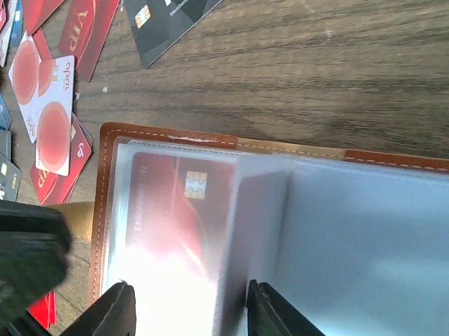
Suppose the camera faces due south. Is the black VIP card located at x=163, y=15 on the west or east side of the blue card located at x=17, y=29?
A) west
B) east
A
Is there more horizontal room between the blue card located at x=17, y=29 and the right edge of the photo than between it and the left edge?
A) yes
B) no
A
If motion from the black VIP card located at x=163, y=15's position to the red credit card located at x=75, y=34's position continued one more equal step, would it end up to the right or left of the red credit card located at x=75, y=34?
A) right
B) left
B
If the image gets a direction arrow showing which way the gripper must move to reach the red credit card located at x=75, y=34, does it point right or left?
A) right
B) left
B
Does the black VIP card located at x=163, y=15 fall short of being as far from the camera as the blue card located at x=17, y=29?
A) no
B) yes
B
